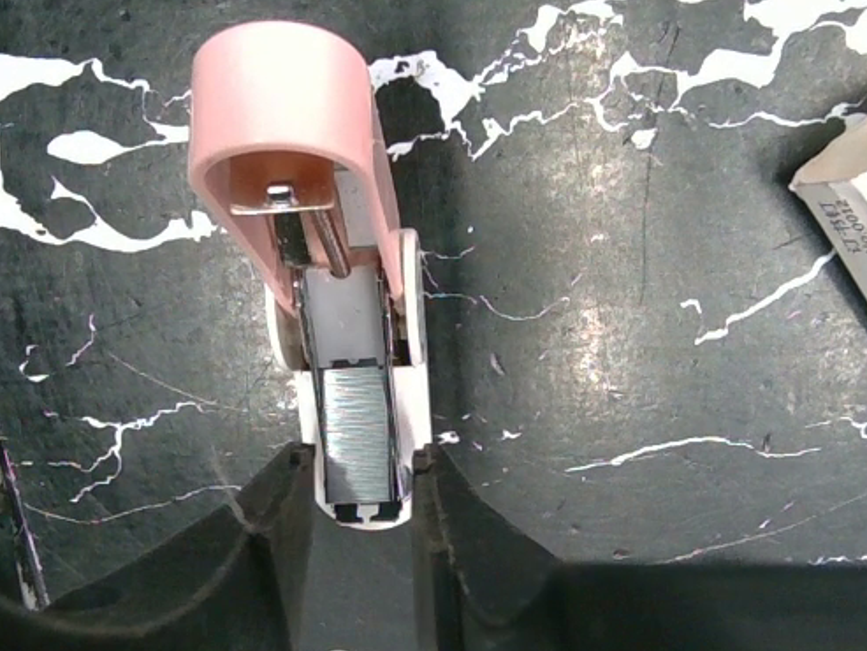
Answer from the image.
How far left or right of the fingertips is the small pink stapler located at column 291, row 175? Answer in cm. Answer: 0.5 centimetres to the left
